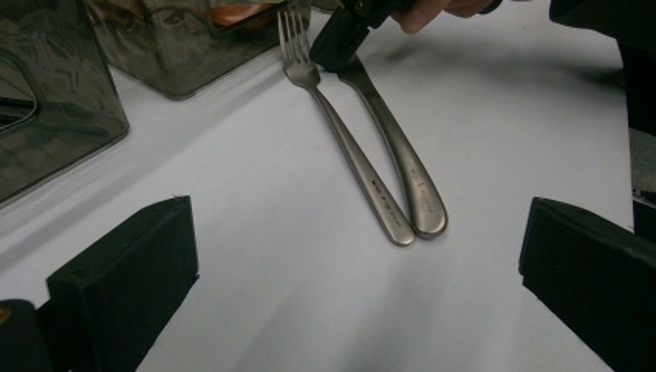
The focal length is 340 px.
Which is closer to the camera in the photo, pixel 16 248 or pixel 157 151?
pixel 16 248

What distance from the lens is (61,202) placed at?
156 millimetres

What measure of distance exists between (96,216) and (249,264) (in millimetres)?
75

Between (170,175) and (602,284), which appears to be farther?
(170,175)

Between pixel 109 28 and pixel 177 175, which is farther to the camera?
pixel 109 28

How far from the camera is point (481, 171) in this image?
0.20 metres

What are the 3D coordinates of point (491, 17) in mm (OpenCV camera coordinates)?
(179, -182, 361)

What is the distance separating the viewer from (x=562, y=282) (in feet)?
0.25

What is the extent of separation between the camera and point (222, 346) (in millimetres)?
123

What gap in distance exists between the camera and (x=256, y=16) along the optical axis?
0.23 meters

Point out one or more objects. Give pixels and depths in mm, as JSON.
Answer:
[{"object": "fork", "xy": [347, 155], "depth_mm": 193}, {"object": "knife", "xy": [403, 158], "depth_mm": 191}]

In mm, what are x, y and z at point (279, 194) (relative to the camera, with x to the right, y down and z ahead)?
(-24, 5, 172)

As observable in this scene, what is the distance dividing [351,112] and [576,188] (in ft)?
0.47

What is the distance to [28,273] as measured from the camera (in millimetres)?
132

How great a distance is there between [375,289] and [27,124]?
0.545ft

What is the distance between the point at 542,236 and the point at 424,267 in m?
0.08

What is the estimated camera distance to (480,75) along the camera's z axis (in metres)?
0.28

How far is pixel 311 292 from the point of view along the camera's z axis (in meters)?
0.14
